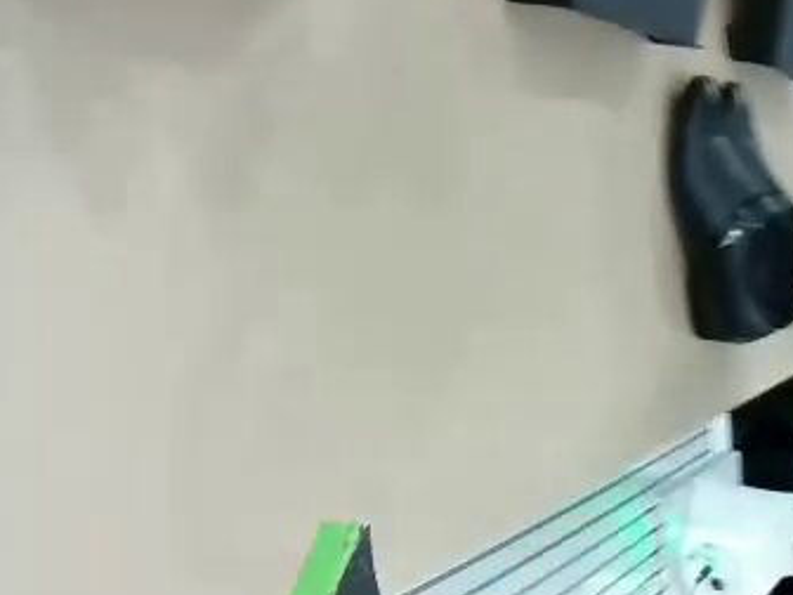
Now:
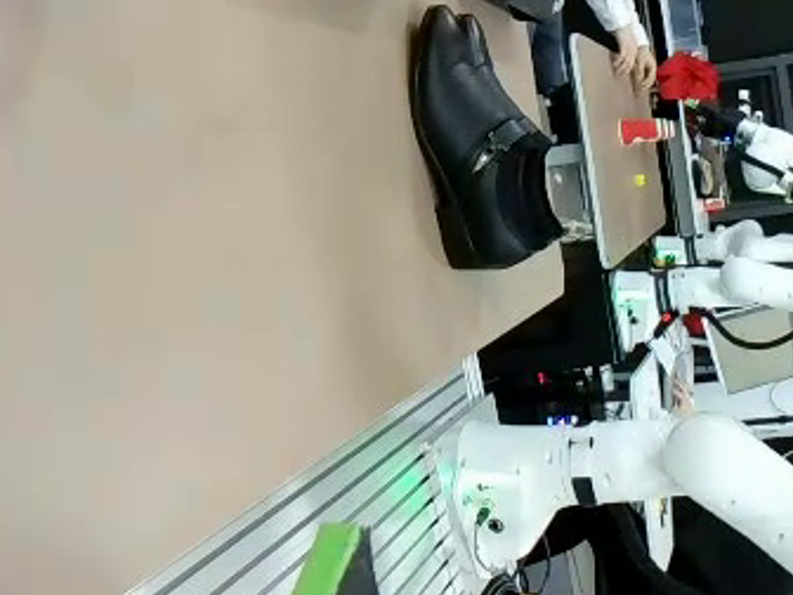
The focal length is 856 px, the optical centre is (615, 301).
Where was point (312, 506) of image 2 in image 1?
[532, 549]
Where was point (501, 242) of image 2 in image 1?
[745, 317]
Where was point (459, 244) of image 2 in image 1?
[707, 314]
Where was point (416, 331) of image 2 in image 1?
[650, 400]
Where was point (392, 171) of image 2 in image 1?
[642, 243]
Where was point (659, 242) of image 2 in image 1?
out of view
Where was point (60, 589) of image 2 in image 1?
out of view
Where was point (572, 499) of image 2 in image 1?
out of view
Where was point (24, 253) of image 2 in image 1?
[245, 333]
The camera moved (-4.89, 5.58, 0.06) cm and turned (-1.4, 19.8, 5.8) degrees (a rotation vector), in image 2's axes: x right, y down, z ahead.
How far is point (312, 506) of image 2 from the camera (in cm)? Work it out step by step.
Same point in image 1: (532, 549)
Lens distortion: too large to triangulate
Depth ≈ 78.7 cm
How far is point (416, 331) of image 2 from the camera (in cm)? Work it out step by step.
Same point in image 1: (650, 400)
Lens distortion: small
With the camera's turn undone = (650, 400) rotated by (1.4, -19.8, -5.8) degrees = (356, 394)
Shift in y = 394 − 331 = 63 px
Pixels from centre = 394 − 301 = 93 px
Depth = (focal length × move down − pixels from centre × move ahead) / shift = (856 × 5.58 − 93 × 0.06) / 63 = (4776.48 − 5.58) / 63 = 4770.9 / 63 = 75.7 cm
